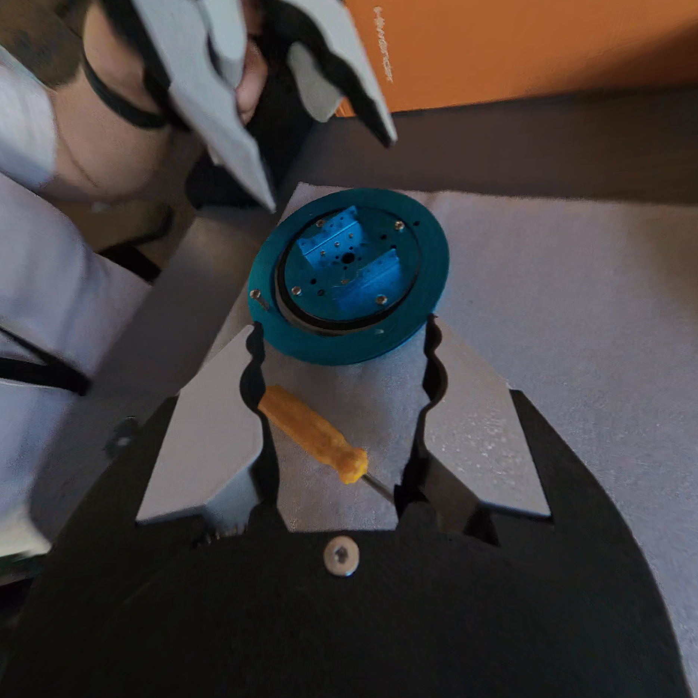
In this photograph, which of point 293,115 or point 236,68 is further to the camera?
point 293,115

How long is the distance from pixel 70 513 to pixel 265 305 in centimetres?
19.5

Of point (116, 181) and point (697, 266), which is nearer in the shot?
point (697, 266)

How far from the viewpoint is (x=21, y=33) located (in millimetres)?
1502

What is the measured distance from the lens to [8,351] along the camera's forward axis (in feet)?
0.75

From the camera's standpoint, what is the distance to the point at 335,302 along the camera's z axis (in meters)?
0.17

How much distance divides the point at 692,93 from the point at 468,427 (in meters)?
0.25

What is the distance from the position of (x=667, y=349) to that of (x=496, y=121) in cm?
18.0

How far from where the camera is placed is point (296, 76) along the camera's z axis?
0.18 meters

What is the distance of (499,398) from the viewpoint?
0.289 ft

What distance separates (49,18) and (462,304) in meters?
2.74

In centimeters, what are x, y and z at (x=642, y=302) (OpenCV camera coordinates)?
(13.7, -2.2, 14.2)

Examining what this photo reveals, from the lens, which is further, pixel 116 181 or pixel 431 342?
pixel 116 181

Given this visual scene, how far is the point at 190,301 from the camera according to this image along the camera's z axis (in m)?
0.24

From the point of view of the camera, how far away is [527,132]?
0.20m

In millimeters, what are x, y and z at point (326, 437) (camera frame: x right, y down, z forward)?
(-11, 44, 150)

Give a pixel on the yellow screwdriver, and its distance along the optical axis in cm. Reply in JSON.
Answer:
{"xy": [318, 434], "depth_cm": 15.2}

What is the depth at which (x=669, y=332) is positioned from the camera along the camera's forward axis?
0.442ft
